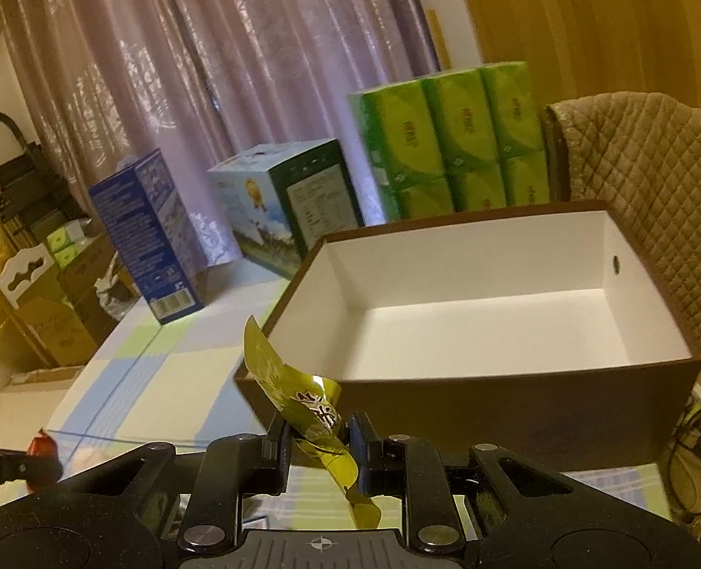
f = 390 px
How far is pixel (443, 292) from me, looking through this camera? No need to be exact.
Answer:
0.49 metres
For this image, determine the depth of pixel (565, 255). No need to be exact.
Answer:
0.42 metres
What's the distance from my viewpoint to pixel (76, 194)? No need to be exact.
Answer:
1.71 metres
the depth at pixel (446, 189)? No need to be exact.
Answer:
0.51 metres
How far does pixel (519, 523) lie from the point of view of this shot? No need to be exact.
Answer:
0.05 metres
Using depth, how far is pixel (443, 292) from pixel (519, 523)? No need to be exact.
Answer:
0.44 metres
